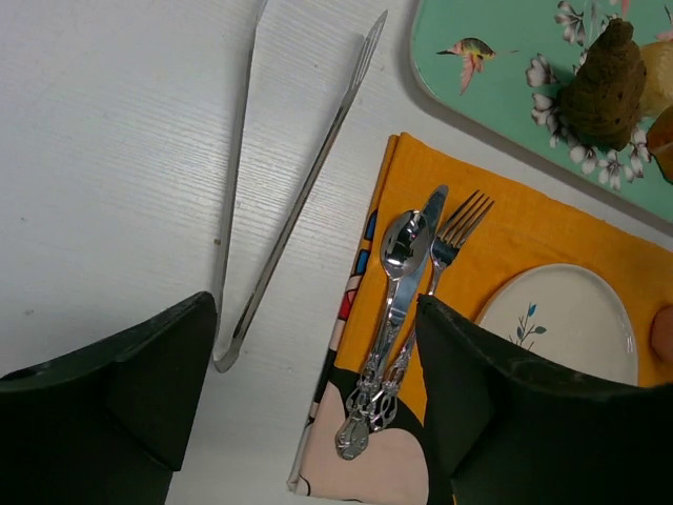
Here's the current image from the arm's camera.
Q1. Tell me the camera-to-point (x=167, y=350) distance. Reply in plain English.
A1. In camera coordinates, point (x=167, y=350) has a depth of 4.2 inches.

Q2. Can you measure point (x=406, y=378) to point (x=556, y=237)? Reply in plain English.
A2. The vector from point (x=406, y=378) to point (x=556, y=237) has a length of 7.4 inches.

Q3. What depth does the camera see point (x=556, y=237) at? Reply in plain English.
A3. Point (x=556, y=237) appears at a camera distance of 14.6 inches.

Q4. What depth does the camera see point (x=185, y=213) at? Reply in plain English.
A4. The camera is separated from point (x=185, y=213) by 10.8 inches.

